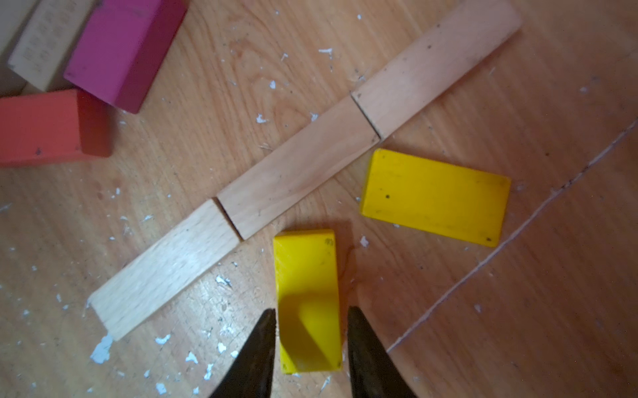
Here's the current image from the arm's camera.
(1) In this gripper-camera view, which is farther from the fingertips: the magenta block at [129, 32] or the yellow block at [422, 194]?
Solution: The magenta block.
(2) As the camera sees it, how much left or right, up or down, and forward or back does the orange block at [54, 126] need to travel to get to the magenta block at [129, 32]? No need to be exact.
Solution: 4 cm to the right; 4 cm up; 0 cm forward.
